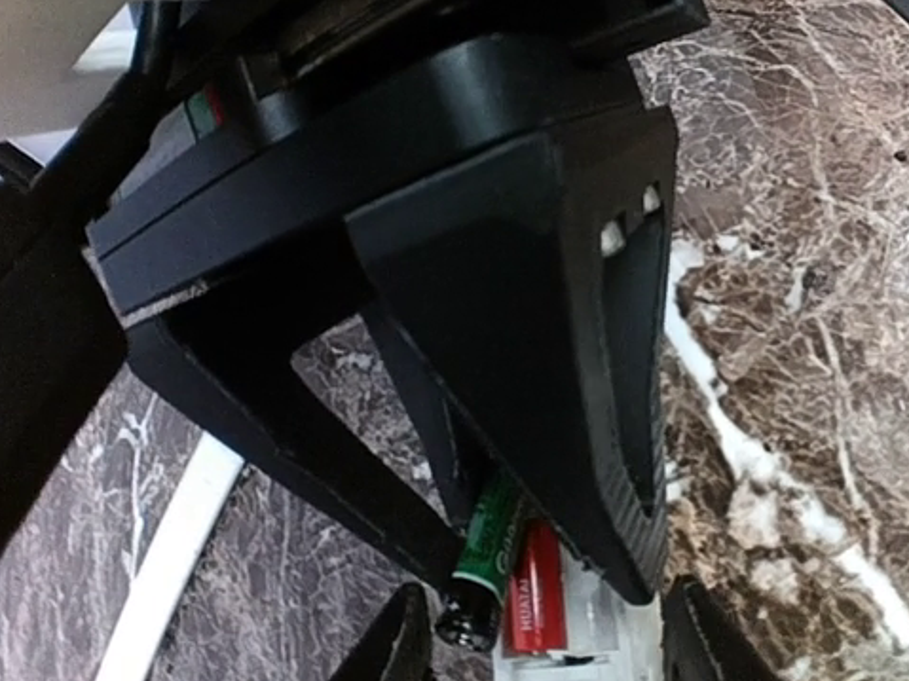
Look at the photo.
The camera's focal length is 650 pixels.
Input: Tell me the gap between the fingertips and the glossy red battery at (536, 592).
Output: about 1.8 centimeters
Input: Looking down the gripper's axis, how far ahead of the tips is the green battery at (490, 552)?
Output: about 1.0 centimeters
